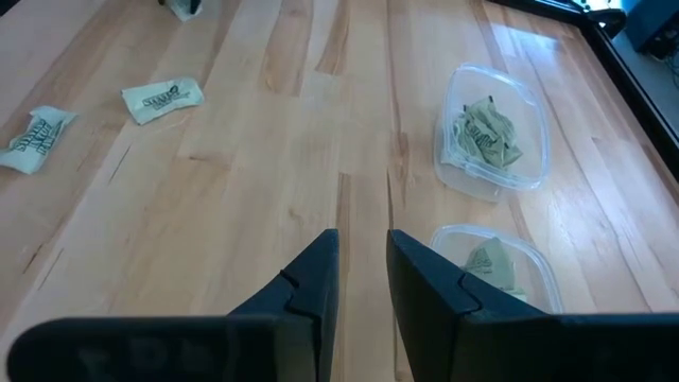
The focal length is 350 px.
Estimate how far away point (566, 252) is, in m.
0.30
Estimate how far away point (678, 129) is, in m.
0.43
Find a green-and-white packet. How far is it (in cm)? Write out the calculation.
Pixel: (156, 99)
Endpoints: (129, 108), (198, 84)
Size in pixels = sqrt((198 - 129)**2 + (108 - 84)**2) = 73 px
True size ~ 6.0 cm
Distance = focal length * true size / size in pixels = 350 * 6.0 / 73 = 28.8 cm
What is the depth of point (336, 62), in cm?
37.8
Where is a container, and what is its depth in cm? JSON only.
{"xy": [472, 74], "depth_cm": 35.3}
